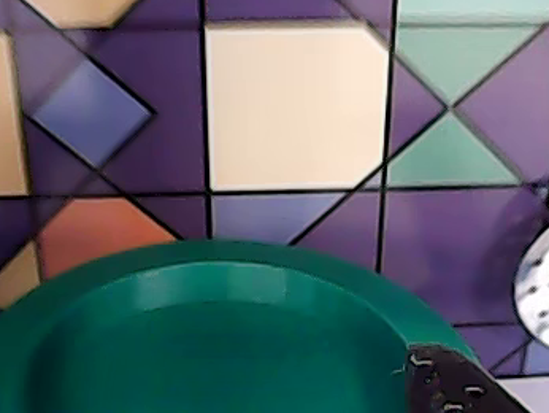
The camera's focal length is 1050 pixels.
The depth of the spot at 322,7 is 0.345 m.
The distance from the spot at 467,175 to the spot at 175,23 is 0.121 m.
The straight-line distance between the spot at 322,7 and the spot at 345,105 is 0.037 m.
